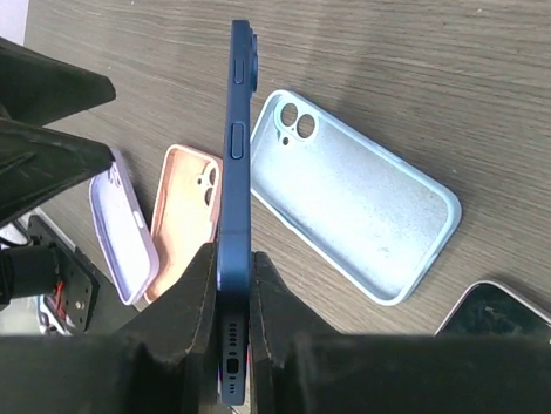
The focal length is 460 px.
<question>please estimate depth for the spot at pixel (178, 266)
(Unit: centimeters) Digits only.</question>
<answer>40</answer>
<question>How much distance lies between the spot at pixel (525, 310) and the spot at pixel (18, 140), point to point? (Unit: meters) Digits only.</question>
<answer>0.25</answer>
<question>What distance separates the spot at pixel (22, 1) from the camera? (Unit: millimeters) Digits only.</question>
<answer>646</answer>
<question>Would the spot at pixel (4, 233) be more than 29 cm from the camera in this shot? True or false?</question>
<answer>true</answer>
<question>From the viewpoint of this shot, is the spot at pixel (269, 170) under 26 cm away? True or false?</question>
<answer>false</answer>
